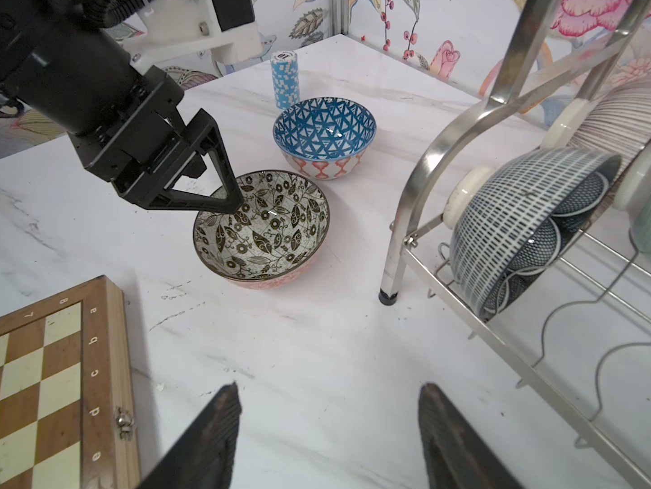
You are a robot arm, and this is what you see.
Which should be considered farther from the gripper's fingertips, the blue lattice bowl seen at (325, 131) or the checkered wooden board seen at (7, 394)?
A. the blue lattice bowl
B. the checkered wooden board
A
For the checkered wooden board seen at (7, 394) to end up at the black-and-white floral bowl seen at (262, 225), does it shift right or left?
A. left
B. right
B
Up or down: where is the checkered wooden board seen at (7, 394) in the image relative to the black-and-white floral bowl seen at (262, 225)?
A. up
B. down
B
